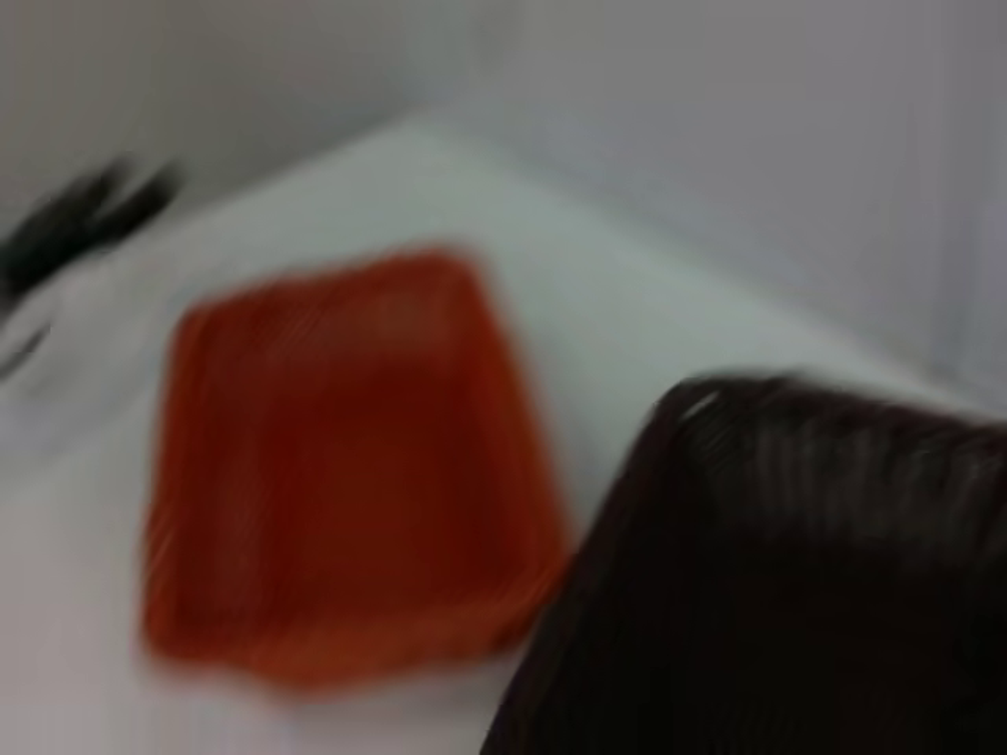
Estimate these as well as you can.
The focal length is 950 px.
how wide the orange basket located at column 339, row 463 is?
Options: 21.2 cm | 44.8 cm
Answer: 21.2 cm
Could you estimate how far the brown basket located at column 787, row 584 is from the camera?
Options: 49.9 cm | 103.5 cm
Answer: 49.9 cm
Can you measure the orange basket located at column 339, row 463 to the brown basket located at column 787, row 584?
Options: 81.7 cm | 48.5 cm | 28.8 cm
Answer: 28.8 cm
